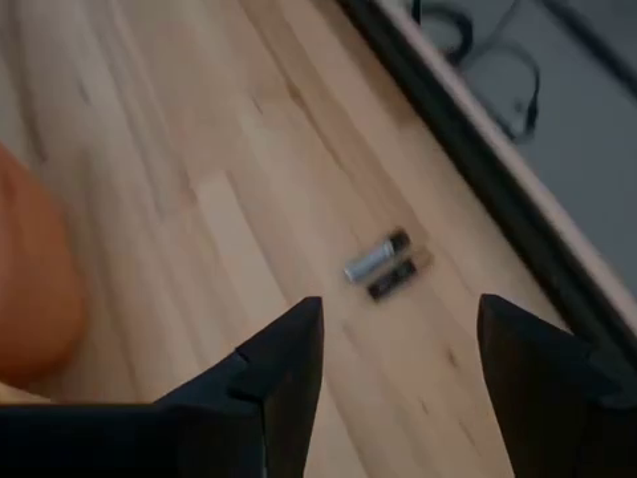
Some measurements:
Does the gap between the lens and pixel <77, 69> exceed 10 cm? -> Yes.
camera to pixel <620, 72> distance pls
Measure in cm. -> 126.1
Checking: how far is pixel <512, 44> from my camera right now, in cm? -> 135.4
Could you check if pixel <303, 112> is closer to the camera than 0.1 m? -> No.
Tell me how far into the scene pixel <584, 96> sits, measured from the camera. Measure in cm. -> 124.4
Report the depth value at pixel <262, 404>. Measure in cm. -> 6.2
